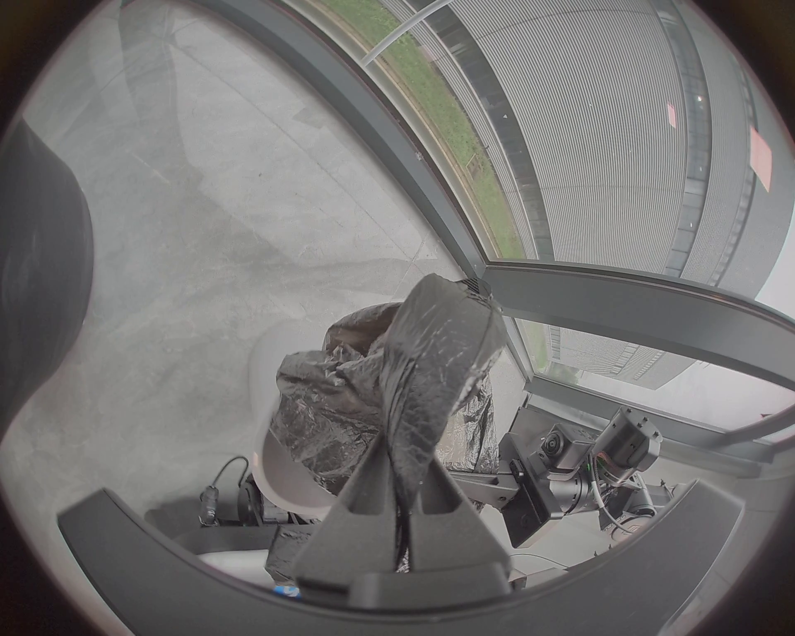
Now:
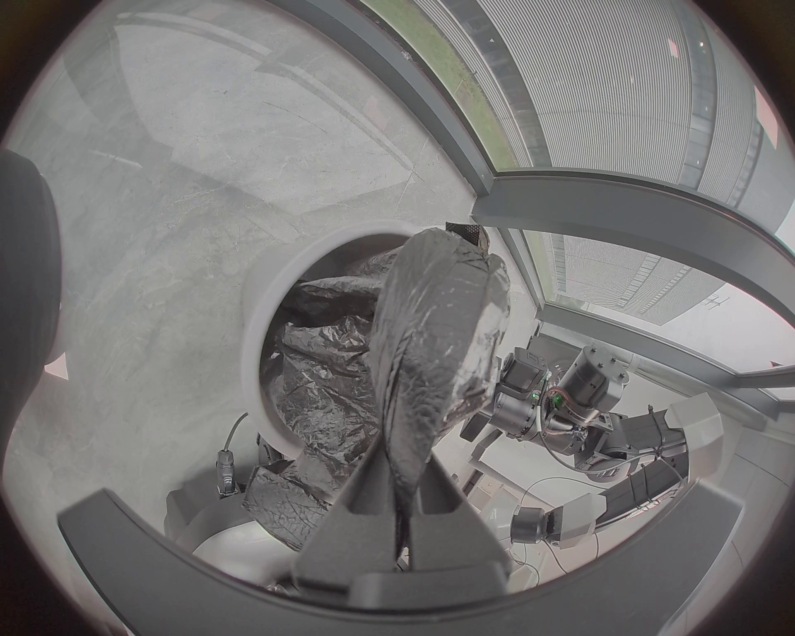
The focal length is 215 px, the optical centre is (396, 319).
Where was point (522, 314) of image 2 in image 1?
[510, 385]
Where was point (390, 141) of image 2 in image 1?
[395, 235]
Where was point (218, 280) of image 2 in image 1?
[232, 342]
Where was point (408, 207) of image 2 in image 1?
[404, 294]
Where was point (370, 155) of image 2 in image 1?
[376, 247]
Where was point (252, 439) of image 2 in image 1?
[235, 481]
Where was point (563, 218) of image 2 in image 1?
[544, 309]
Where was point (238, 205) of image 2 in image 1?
[259, 282]
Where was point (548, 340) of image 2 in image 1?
[536, 412]
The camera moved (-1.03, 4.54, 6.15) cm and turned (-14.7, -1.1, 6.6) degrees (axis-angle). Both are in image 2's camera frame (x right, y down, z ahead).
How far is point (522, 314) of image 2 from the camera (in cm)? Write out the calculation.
Same point in image 1: (510, 385)
Lens distortion: too large to triangulate
Estimated depth ≈ 128.1 cm
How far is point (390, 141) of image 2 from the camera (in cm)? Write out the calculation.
Same point in image 1: (395, 235)
Lens distortion: too large to triangulate
Estimated depth ≈ 35.0 cm
